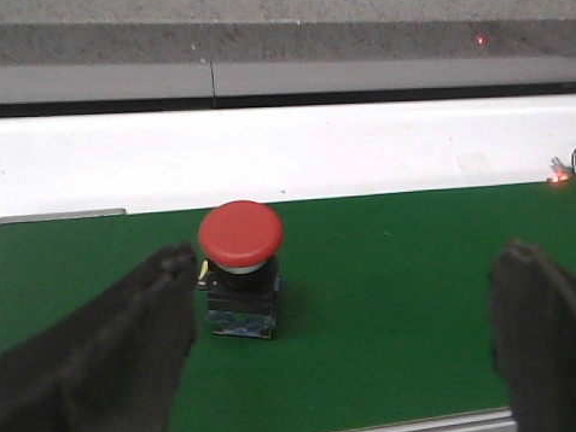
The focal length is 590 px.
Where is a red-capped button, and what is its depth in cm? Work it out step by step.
Pixel: (239, 234)
Opposite edges: (198, 234), (281, 234)
Span in pixels = 281 − 198 = 83 px
Real span ≈ 3.8 cm
Distance = focal length × real span ÷ span in pixels = 590 × 3.8 ÷ 83 = 27.0 cm
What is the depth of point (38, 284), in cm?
33.1
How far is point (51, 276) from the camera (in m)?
0.335
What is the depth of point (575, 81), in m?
0.615
